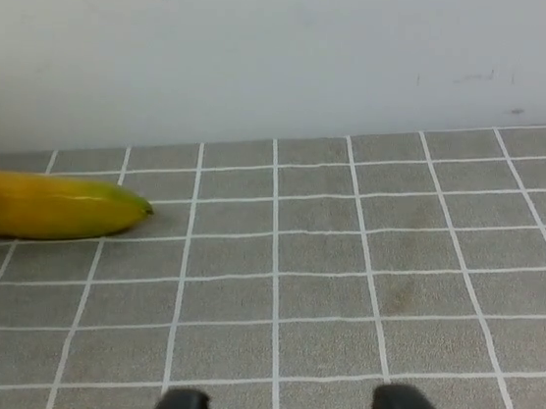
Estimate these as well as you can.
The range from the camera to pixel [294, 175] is 542 millimetres.
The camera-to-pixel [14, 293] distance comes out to 442 millimetres.
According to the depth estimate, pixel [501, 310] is 416 millimetres from the camera.
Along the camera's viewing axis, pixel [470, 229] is 480 millimetres out.
